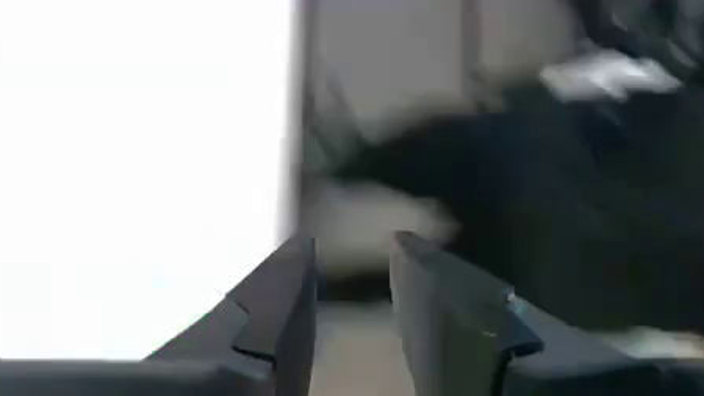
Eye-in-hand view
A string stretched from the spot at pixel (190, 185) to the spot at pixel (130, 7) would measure 12 centimeters.
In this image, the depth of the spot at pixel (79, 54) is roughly 28 centimeters.
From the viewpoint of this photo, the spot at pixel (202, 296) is 32 centimeters away.
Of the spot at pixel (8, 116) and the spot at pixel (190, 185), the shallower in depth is the spot at pixel (8, 116).
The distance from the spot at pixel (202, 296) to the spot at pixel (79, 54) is 17 centimeters.
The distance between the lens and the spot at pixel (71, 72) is 28 centimeters.
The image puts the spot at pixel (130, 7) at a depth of 31 centimeters.
